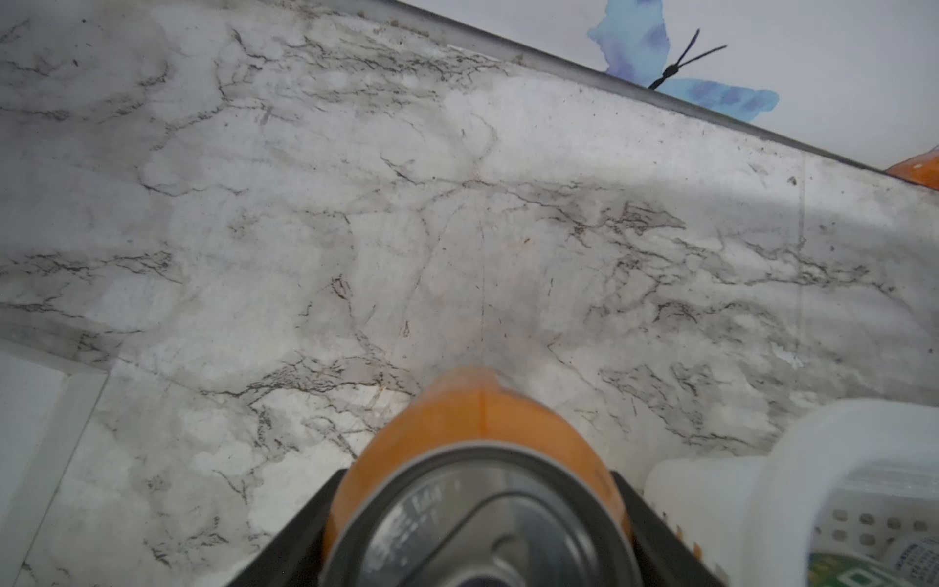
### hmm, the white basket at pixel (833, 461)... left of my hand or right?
right

